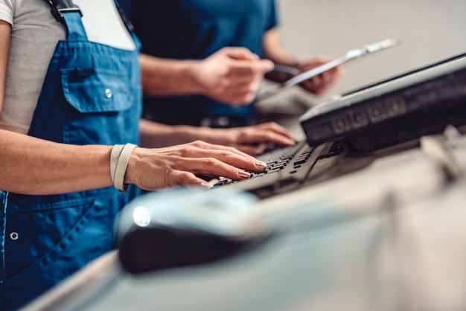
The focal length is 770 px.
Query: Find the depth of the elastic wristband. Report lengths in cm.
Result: About 93.8 cm
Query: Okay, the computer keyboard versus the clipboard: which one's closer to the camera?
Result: The computer keyboard
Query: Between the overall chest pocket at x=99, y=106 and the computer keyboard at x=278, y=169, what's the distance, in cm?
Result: About 30.9 cm
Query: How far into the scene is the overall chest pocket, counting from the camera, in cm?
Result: About 108.4 cm
